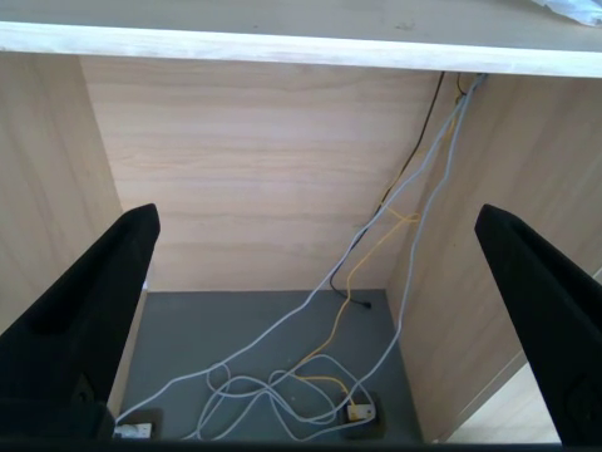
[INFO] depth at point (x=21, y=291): 60 cm
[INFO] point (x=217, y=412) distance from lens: 104 cm
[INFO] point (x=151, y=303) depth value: 122 cm
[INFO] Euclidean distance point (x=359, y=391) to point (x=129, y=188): 76 cm
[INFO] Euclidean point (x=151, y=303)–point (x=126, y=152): 50 cm
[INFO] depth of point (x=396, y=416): 107 cm
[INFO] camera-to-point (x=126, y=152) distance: 91 cm
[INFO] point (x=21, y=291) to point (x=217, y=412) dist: 61 cm
